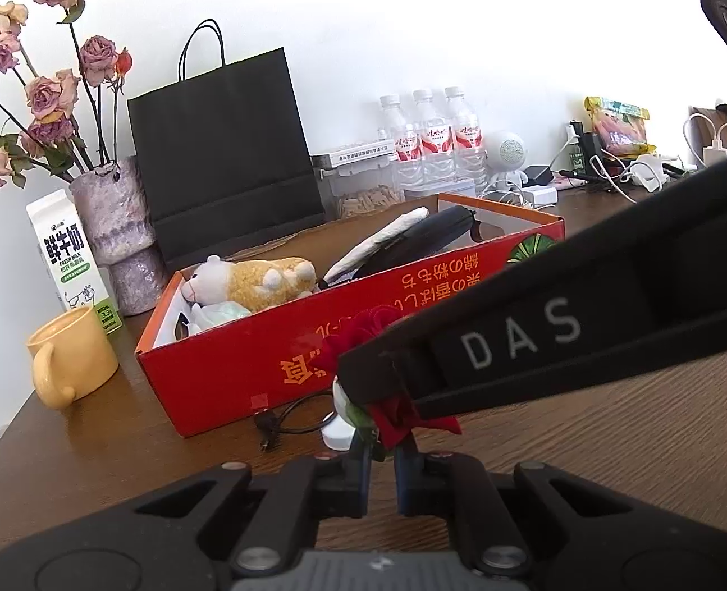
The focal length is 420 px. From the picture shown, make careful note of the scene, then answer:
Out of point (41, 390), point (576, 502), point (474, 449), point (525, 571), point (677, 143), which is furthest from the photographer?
point (677, 143)

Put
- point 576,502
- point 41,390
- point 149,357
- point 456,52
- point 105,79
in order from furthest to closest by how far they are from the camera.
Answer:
point 456,52 > point 105,79 > point 41,390 > point 149,357 > point 576,502

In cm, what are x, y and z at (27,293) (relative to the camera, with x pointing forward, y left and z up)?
(62.6, 66.0, 2.3)

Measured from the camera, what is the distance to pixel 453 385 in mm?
86

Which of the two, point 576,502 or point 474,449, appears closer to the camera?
point 576,502

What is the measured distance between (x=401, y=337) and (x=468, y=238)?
1.234 feet

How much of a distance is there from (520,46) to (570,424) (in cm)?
79.5

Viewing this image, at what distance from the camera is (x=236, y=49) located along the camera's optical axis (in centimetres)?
60.5

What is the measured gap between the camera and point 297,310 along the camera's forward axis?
257 millimetres

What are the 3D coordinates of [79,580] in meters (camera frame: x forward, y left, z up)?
(0.042, 0.045, -0.042)

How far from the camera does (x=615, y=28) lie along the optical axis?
2.379 feet

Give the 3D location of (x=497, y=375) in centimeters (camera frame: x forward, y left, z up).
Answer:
(7.5, -2.5, -1.5)

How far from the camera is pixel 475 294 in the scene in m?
0.073

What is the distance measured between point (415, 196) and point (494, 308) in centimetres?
59.3

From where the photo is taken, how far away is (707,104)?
84.4 cm

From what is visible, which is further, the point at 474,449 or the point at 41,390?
the point at 41,390

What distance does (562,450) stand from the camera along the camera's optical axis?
0.607 feet

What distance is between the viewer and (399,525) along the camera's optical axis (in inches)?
6.54

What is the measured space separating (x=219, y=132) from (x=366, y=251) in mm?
349

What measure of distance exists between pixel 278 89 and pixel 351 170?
164mm

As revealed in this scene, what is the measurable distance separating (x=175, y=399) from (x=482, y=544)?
24.3 centimetres

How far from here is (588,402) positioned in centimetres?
21.0

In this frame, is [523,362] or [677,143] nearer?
[523,362]
